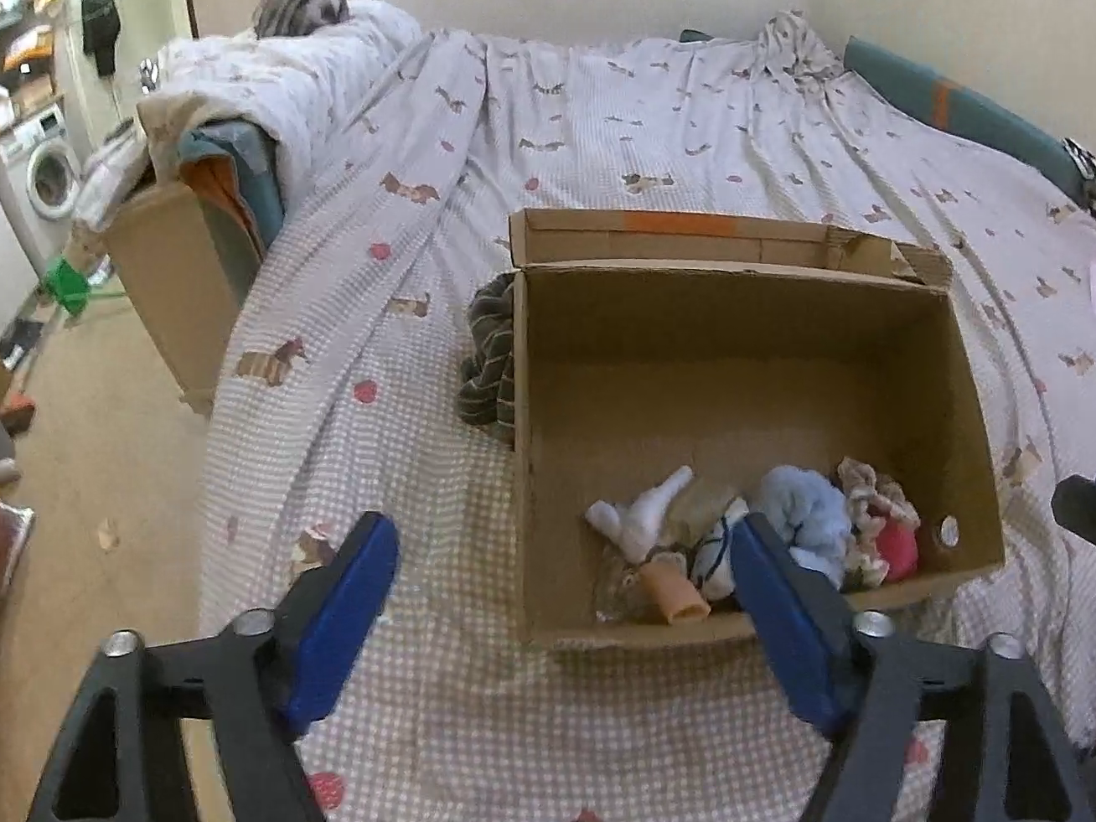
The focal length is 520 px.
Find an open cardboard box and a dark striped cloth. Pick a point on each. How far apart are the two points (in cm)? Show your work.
Open cardboard box: at (737, 344), depth: about 34.1 cm
Dark striped cloth: at (490, 361), depth: about 36.7 cm
Gap across the image: about 17.3 cm
Depth gap = 36.7 - 34.1 = 2.6 cm
Total distance = sqrt(gap across the image^2 + depth gap^2) = sqrt(17.3^2 + 2.6^2) = 17.5 cm
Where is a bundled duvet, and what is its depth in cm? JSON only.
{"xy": [302, 68], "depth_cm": 55.6}
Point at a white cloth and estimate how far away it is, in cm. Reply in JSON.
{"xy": [653, 512], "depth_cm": 28.3}
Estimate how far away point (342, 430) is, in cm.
36.4
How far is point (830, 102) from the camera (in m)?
1.056
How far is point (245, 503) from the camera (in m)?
0.333
